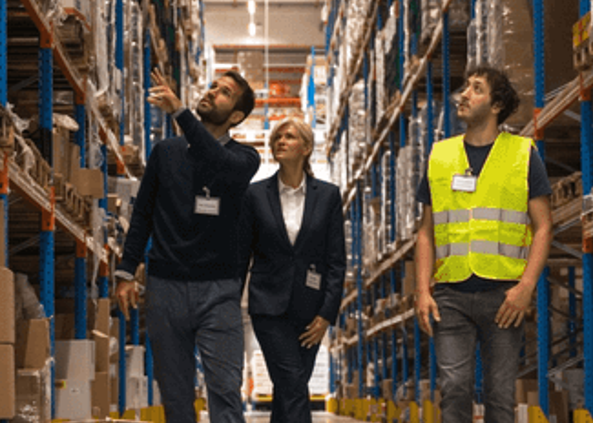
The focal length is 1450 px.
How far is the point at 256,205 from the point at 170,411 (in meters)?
0.89

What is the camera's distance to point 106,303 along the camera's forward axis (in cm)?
1007

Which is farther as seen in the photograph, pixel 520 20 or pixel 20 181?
pixel 520 20

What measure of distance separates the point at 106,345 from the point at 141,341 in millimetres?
6275

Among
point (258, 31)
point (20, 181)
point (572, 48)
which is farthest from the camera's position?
point (258, 31)

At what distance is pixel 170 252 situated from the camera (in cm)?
560

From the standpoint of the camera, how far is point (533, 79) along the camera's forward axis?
9.97m

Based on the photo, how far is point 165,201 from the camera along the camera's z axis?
568cm

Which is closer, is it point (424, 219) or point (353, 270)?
point (424, 219)

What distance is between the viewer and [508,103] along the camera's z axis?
5.82 m

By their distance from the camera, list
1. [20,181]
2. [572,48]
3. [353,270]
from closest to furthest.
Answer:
[20,181], [572,48], [353,270]

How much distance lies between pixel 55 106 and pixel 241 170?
4.90m

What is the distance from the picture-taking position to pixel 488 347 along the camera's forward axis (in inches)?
224

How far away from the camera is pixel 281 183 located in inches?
233

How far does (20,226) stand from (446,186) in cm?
395

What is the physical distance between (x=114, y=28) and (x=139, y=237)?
559 centimetres

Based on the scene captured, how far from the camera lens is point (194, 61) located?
76.8 ft

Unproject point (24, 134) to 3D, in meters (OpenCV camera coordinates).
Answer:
(-1.60, -0.45, 8.55)

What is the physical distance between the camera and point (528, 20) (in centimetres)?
995

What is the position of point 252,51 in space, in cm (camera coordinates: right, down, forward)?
(-108, -393, 3587)

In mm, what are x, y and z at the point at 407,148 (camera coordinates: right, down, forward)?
(1137, -642, 14835)

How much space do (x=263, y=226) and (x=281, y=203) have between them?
0.43ft

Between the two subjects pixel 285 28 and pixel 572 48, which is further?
pixel 285 28
